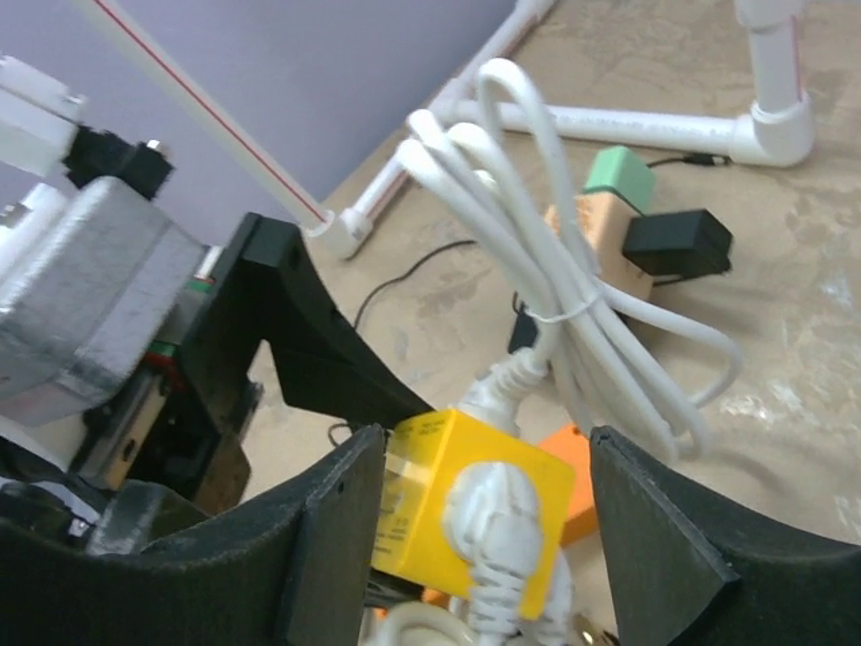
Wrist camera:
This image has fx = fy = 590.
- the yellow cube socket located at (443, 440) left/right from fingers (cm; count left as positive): +1.6
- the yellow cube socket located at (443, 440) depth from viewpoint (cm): 20.3
